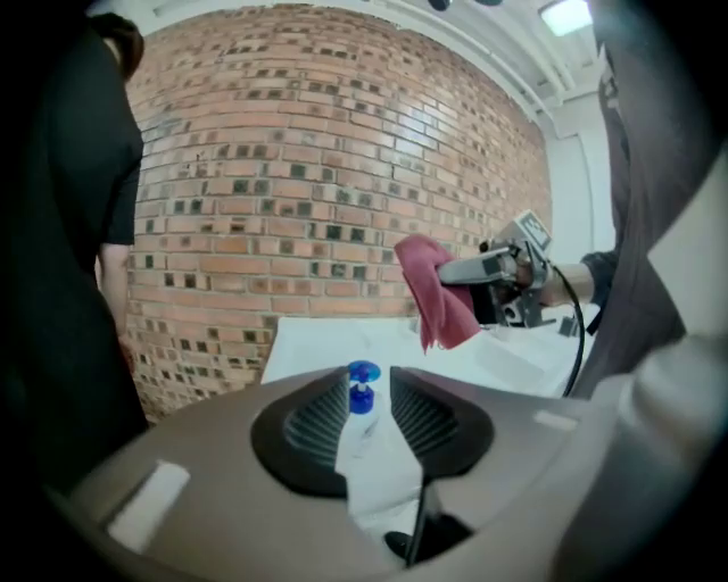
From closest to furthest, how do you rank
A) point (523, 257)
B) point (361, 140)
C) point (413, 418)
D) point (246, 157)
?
1. point (413, 418)
2. point (523, 257)
3. point (246, 157)
4. point (361, 140)

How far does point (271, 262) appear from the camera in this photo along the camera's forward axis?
0.488 m

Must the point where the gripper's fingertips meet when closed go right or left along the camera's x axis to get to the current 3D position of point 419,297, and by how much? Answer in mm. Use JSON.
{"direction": "right", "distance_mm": 53}

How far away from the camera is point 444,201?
61.6 centimetres

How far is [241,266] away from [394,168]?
603mm

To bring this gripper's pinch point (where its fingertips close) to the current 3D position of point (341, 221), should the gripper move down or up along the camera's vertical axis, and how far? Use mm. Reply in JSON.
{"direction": "up", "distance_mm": 262}

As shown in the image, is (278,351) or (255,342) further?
(255,342)

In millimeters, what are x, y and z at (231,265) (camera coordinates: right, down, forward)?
(-418, -65, 451)

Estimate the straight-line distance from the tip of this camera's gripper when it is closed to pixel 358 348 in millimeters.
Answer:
426

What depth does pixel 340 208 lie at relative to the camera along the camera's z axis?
51.4cm

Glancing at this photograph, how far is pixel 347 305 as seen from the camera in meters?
0.593

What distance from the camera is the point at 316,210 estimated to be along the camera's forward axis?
49.5cm

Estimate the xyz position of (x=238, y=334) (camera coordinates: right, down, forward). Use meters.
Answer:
(-0.439, 0.167, 0.499)

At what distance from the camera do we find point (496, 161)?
662 millimetres

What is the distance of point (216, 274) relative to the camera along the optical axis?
0.441 meters

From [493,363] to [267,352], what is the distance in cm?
82.9

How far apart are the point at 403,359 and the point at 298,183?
2.071ft

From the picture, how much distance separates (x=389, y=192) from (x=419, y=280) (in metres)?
0.477

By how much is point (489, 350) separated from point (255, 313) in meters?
0.865

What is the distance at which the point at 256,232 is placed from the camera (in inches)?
17.91

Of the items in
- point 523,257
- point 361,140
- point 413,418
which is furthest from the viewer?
point 361,140

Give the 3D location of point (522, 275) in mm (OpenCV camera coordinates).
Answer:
(193, -13, 168)

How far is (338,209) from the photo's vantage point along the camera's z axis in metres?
0.513

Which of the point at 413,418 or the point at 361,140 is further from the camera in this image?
the point at 361,140

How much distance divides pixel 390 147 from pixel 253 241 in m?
0.564

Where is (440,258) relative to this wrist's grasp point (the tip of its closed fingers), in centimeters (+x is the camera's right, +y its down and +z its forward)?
(8.2, -8.7, 8.7)

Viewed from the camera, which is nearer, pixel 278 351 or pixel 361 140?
pixel 278 351
